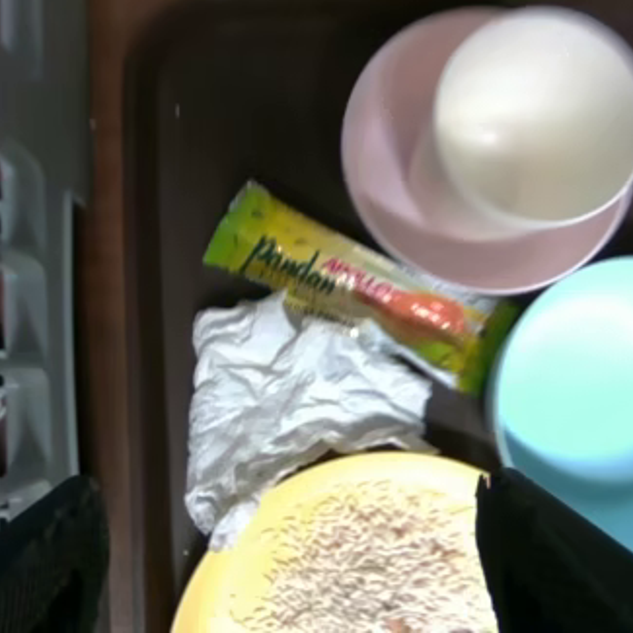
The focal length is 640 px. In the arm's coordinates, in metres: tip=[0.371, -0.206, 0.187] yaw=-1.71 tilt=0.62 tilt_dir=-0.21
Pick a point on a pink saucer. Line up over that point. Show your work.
Pink saucer: pixel (503, 265)
Where the gripper would land: (258, 429)
Offset right in the picture ≈ 0.096 m
Offset up in the picture ≈ 0.066 m
Picture right, in the arm's axes = (cos(yaw), sin(yaw)) = (cos(-1.71), sin(-1.71)) = (-0.139, -0.990)
Picture up, in the arm's axes = (-sin(yaw), cos(yaw)) = (0.990, -0.139)
Move = offset right · picture right + offset up · picture up = 0.096 · (-0.139, -0.990) + 0.066 · (0.990, -0.139) = (0.052, -0.104) m
Target = tip + move = (0.371, -0.206) + (0.052, -0.104) = (0.423, -0.310) m
Length of the move = √(0.052² + (-0.104)²) = 0.116 m
Lined up before the move (within 0.02 m)? 0.116 ≥ 0.02, so no
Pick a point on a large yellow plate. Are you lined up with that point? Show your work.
Large yellow plate: pixel (226, 581)
Where the gripper would land: (258, 429)
Offset right in the picture ≈ -0.012 m
Offset up in the picture ≈ -0.063 m
Picture right, in the arm's axes = (cos(yaw), sin(yaw)) = (cos(-1.71), sin(-1.71)) = (-0.139, -0.990)
Picture up, in the arm's axes = (-sin(yaw), cos(yaw)) = (0.990, -0.139)
Move = offset right · picture right + offset up · picture up = -0.012 · (-0.139, -0.990) + (-0.063) · (0.990, -0.139) = (-0.061, 0.021) m
Target = tip + move = (0.371, -0.206) + (-0.061, 0.021) = (0.310, -0.185) m
Length of the move = √((-0.061)² + 0.021²) = 0.065 m
Lined up (within 0.02 m)? 0.065 ≥ 0.02, so no
